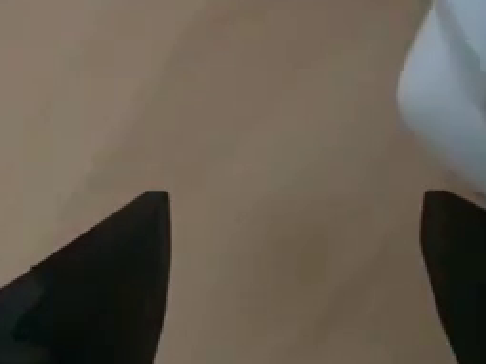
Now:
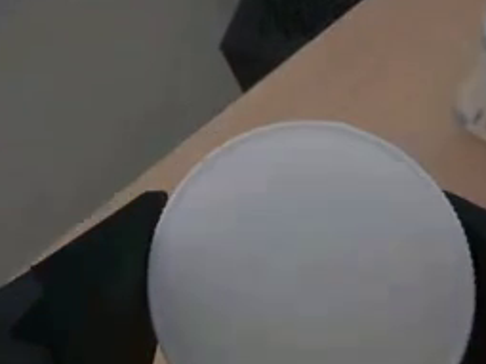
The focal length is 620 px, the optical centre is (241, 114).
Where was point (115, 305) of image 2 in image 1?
on the gripper
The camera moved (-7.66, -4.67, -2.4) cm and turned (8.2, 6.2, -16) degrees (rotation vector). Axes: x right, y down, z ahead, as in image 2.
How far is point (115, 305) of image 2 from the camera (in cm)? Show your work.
Match in image 1: it moves with the camera, so can't triangulate
Depth ≈ 7.5 cm
